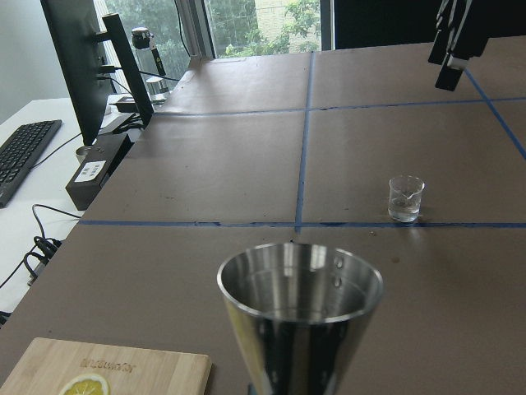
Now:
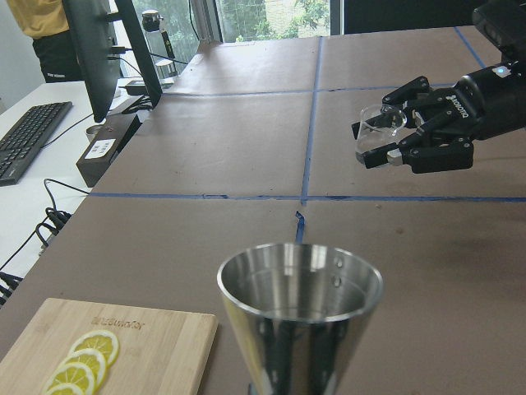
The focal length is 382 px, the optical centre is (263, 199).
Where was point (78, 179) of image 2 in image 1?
[68, 202]
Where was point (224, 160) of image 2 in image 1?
[216, 184]
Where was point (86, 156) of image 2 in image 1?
[76, 179]
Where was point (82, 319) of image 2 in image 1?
[71, 361]
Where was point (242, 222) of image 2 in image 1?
[236, 252]
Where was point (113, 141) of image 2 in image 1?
[103, 162]
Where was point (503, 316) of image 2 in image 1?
[502, 352]
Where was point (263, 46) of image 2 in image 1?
[254, 62]
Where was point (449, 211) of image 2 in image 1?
[445, 238]
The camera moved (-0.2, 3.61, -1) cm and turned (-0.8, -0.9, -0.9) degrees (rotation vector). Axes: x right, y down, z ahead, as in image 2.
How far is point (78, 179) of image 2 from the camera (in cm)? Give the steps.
Match in image 1: (68, 202)
Lens distortion: small
Corrected for the turn = (68, 202) rotated by (0.8, 0.9, 0.9) degrees = (76, 194)
Parallax in y = 194 - 179 = 15 px
Pixels from centre = 194 - 199 = -5 px
Depth = (focal length * move down - pixels from centre * move ahead) / parallax = (382 * 3.61 - (-5) * (-1)) / 15 = (1379.02 - 5) / 15 = 1374.02 / 15 = 91.6 cm
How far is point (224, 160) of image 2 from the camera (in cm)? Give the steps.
Match in image 1: (216, 184)
Lens distortion: small
Corrected for the turn = (216, 184) rotated by (0.8, 0.9, 0.9) degrees = (222, 178)
Parallax in y = 178 - 160 = 18 px
Pixels from centre = 178 - 199 = -21 px
Depth = (focal length * move down - pixels from centre * move ahead) / parallax = (382 * 3.61 - (-21) * (-1)) / 18 = (1379.02 - 21) / 18 = 1358.02 / 18 = 75.4 cm
